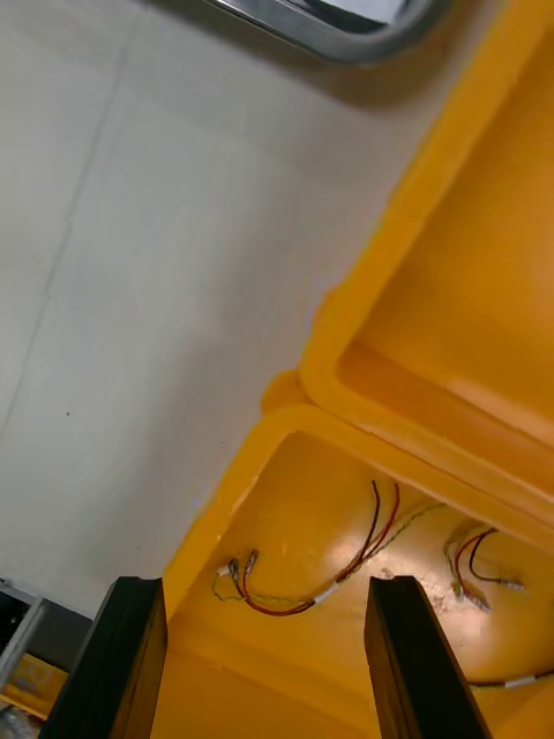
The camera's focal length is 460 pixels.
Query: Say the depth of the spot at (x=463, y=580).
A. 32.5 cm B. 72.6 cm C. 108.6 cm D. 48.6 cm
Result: A
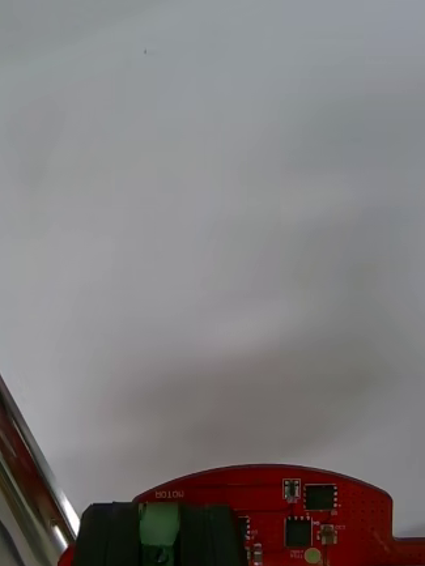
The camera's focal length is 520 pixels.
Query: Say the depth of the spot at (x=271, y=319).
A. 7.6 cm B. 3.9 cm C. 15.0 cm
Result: C
